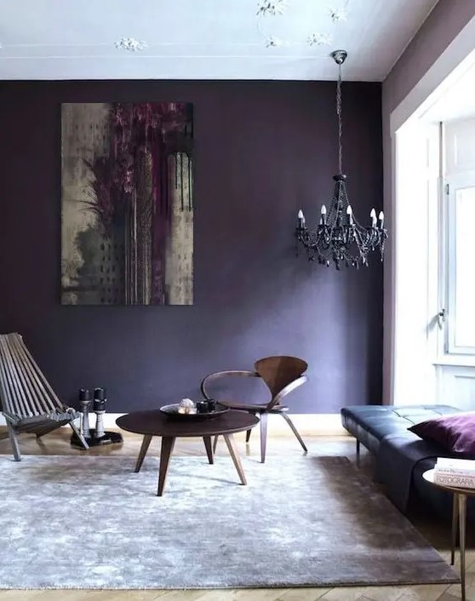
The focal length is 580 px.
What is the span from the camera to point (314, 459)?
4.16 metres

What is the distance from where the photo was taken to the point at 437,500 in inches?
108

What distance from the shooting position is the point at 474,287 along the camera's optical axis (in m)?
4.67

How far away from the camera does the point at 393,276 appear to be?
491cm

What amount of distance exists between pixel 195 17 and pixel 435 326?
3046 mm

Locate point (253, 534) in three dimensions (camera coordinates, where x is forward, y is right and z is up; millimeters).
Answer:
(2756, 74, -1104)

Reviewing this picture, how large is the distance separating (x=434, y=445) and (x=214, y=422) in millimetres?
1280

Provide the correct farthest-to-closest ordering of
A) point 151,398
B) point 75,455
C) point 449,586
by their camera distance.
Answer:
point 151,398, point 75,455, point 449,586

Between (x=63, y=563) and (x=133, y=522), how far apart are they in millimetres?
518

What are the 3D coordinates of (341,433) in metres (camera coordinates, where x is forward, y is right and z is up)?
(5.08, 0.91, -1.16)

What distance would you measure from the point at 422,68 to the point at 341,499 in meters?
3.03

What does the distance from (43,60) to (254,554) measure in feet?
14.0

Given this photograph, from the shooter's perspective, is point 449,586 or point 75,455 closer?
point 449,586

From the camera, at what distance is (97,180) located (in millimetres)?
5219

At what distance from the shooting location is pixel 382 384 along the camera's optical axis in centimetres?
522

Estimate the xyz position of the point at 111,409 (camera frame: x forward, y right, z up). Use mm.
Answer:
(5203, -1128, -968)

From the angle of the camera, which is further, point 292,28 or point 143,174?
point 143,174

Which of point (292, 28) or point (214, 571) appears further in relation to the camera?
point (292, 28)

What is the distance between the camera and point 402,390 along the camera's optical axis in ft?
15.9

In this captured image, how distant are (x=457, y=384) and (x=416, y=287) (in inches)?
33.7

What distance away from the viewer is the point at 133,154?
523 centimetres

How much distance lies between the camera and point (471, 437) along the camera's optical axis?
2.84 m

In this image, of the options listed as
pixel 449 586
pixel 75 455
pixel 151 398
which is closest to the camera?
pixel 449 586
